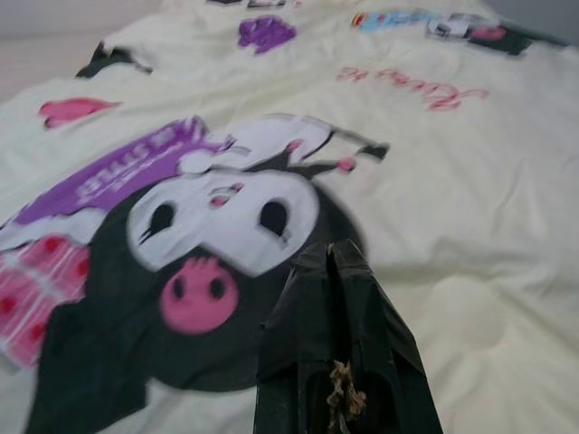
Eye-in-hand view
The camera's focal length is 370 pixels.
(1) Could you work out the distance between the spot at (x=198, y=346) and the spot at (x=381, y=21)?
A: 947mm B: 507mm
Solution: B
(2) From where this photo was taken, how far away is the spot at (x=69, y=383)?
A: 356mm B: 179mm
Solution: B
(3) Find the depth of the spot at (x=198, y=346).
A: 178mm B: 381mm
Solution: A
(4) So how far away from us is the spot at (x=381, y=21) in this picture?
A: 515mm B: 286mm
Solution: A
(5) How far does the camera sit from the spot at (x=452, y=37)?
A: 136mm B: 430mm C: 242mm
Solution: B
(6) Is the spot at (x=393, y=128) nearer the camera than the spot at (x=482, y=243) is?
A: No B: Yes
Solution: A
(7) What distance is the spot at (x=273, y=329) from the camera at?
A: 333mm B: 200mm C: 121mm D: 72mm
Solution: D
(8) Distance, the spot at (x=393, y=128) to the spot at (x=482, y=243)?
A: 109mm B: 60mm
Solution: A
